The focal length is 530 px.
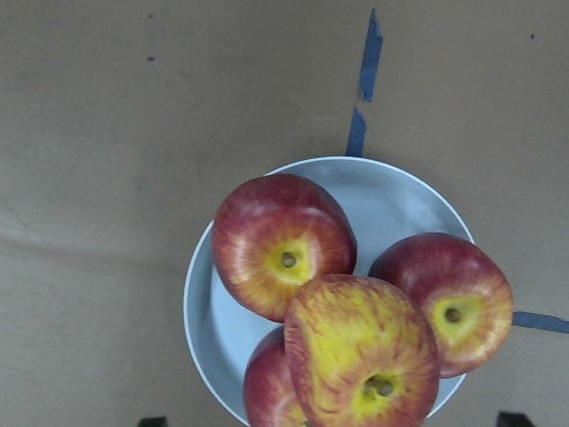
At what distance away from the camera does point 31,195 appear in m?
0.32

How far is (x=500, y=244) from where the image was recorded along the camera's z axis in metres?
0.34

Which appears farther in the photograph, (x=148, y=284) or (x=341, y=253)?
(x=148, y=284)

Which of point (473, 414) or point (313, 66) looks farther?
point (473, 414)

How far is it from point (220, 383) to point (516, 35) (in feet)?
0.91

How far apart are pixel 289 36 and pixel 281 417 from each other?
0.21 meters

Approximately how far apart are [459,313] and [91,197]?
0.22 meters

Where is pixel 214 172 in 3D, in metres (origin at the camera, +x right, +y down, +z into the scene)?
(-0.042, -0.025, 0.325)

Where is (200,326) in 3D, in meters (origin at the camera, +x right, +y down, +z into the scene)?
(-0.051, 0.069, 0.325)

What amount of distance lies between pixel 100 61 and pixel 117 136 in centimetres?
4.3

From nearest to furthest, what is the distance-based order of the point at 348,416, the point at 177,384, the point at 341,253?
1. the point at 348,416
2. the point at 341,253
3. the point at 177,384

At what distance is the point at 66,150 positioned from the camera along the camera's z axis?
32.0 cm

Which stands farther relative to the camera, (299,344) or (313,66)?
(313,66)

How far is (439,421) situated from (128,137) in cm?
27.0

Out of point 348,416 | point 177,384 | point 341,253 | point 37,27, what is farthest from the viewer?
point 177,384

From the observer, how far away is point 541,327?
34.6 centimetres

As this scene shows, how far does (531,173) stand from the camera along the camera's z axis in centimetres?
33.4

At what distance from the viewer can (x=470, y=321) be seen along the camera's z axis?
0.892 feet

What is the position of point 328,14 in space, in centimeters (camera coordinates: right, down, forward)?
(2.6, -11.6, 31.8)

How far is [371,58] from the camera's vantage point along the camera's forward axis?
0.32m

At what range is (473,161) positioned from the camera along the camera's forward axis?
33.2 centimetres

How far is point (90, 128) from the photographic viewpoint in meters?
0.32

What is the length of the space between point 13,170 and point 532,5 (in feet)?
1.07
